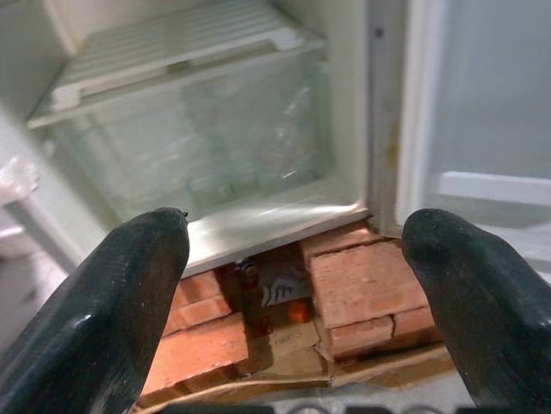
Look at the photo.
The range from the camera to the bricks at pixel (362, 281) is 51.0 cm.
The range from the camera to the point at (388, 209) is 47.1 cm.
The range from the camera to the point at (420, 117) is 30.5 cm.
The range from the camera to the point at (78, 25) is 58.7 cm.
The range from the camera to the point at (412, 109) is 31.1 cm.
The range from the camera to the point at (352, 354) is 56.8 cm.
